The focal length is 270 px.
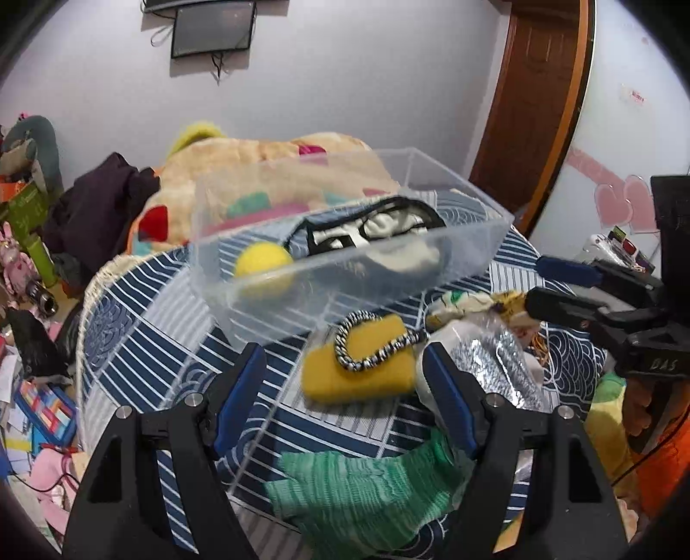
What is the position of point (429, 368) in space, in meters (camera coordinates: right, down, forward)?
(0.034, 0.037, 0.101)

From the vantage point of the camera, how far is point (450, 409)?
0.252 ft

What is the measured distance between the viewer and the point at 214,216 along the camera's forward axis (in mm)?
244

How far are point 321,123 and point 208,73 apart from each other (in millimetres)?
736

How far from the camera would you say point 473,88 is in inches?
61.27

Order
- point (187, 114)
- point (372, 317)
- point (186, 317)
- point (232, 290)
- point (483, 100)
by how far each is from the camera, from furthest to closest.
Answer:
point (483, 100) > point (187, 114) > point (186, 317) > point (372, 317) > point (232, 290)

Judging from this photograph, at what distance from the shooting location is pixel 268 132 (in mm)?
1271

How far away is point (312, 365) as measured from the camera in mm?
149

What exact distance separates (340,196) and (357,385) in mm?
230

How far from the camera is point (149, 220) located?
43.5 cm

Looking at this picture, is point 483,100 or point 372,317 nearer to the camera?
point 372,317

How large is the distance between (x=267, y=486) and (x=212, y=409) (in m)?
0.079

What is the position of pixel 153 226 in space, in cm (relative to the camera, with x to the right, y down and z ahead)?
(-39.8, -11.0, 43.6)

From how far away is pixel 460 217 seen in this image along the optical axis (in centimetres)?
25.6

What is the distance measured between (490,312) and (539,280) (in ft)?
0.574

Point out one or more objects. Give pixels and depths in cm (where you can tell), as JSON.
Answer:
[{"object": "yellow ball", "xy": [263, 260], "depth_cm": 18.0}, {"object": "clear plastic bin", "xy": [345, 258]}, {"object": "braided cord", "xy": [343, 349]}, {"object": "yellow sponge", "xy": [358, 379], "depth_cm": 13.1}]

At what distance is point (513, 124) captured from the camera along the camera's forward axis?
1.521m
